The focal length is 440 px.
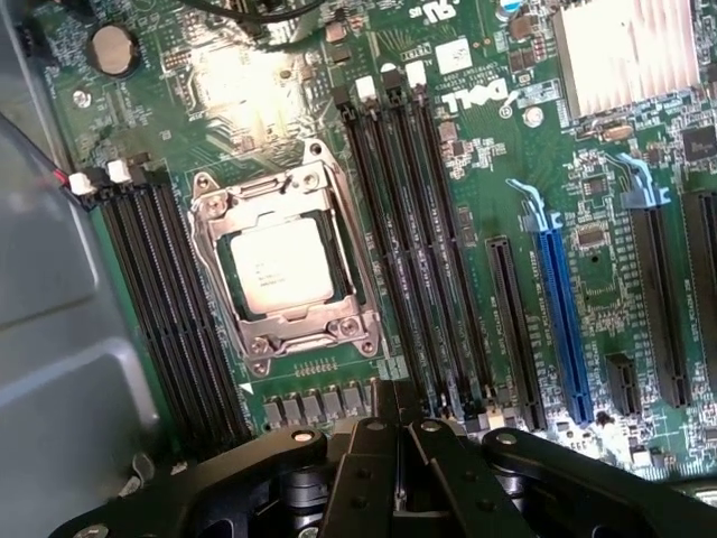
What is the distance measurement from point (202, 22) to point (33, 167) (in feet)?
0.326

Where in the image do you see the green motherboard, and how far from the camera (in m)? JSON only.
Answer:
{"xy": [472, 168], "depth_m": 0.191}

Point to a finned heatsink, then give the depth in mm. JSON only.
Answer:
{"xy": [627, 49], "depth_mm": 167}

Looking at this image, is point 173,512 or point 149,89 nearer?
point 173,512

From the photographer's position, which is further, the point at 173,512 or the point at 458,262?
the point at 458,262

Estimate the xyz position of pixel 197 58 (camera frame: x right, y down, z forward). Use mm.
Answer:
(-73, -97, 198)

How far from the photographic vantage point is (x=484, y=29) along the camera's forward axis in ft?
0.592

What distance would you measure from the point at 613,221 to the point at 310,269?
0.133 metres

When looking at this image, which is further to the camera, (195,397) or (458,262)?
(195,397)

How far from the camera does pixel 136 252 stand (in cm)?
21.5

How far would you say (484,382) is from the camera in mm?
205

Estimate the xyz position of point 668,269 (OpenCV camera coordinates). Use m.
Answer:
(0.127, -0.002, 0.178)

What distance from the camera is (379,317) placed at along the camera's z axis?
8.10 inches

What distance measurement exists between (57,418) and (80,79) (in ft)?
0.508

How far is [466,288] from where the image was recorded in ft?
0.652

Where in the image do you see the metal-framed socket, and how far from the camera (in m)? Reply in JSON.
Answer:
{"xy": [342, 325], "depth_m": 0.205}

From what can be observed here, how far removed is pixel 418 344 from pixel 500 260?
5.4 cm

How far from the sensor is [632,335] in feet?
0.641

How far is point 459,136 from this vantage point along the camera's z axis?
0.190m

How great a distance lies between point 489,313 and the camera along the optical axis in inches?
7.93

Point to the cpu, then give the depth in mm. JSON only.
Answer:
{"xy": [279, 265], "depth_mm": 202}
